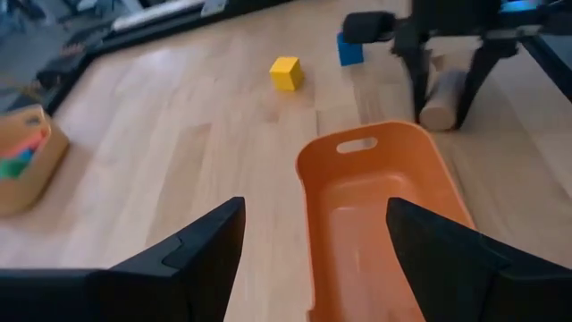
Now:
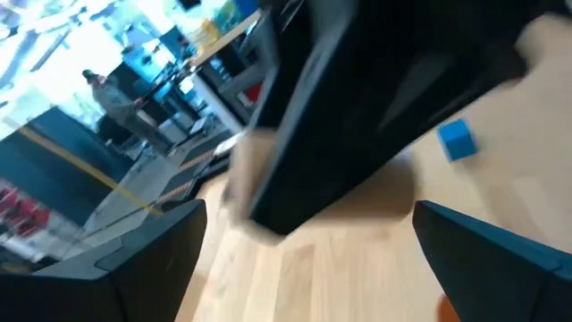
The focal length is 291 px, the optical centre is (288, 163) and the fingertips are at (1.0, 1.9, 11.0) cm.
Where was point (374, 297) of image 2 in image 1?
[256, 168]
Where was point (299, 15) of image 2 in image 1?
out of view
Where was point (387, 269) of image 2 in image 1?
[271, 144]
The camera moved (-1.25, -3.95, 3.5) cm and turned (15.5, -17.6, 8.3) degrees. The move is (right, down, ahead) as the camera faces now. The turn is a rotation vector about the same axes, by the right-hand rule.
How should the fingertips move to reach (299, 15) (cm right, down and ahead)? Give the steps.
In image 1: out of view, so can't triangulate
Estimated depth ≈ 12.2 cm
Right of the camera = (x - centre x) · depth / focal length = (299 - 288) · 12.2 / 291 = 0.5 cm
Down from the camera = (y - centre y) · depth / focal length = (15 - 163) · 12.2 / 291 = -6.2 cm
Offset = (right, down, depth) - fingertips = (0.5, -6.2, 12.2) - (1.0, 1.9, 11.0) = (-0.5, -8.1, 1.2) cm
Would closing now pinch that exact spot? no
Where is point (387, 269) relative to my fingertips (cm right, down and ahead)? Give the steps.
In image 1: (271, 144)
Lens distortion: small
With the camera's turn undone = (271, 144) rotated by (-15.5, 17.6, -8.3) degrees = (366, 221)
Shift in y = 221 - 269 = -48 px
Pixels from centre = 221 - 163 = 58 px
Depth = (focal length · move down - pixels from centre · move ahead) / shift = (291 · (-3.95) - 58 · 3.5) / (-48) = (-1149.45 - 203) / (-48) = -1352.45 / (-48) = 28.2 cm
Right of the camera ≈ 9.7 cm
Down from the camera ≈ 10.3 cm
Offset = (right, down, depth) - fingertips = (9.7, 10.3, 28.2) - (1.0, 1.9, 11.0) = (8.7, 8.4, 17.2) cm
Would closing now pinch that exact spot? no
